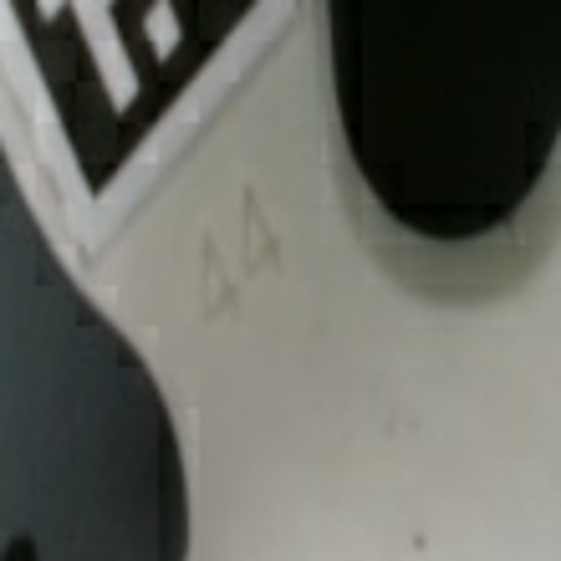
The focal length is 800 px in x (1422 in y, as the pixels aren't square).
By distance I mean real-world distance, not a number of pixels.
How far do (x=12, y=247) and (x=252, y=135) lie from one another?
5.4 centimetres

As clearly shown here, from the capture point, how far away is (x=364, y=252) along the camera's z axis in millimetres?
81

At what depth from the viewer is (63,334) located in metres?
0.12

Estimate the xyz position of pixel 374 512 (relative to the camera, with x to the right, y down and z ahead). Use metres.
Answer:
(0.009, 0.012, 0.077)

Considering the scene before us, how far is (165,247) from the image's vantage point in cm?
8.3

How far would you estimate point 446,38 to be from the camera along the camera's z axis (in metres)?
0.11

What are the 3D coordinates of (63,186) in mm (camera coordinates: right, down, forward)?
(-22, -6, 84)

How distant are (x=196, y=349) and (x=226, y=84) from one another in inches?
0.63

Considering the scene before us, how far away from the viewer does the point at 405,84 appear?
0.11 meters

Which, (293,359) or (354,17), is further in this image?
(354,17)

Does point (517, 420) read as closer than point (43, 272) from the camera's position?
Yes

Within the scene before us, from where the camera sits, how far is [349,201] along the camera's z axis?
3.22 inches

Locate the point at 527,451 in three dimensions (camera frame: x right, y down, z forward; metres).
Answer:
(0.023, 0.009, 0.074)

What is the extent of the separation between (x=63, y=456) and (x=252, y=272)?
0.06m

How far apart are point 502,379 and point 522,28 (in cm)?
4.4

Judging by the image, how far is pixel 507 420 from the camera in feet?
0.24

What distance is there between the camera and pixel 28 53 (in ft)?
0.27

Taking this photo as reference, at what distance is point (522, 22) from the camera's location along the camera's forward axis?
10.8 centimetres

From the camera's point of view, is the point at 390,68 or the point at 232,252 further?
the point at 390,68
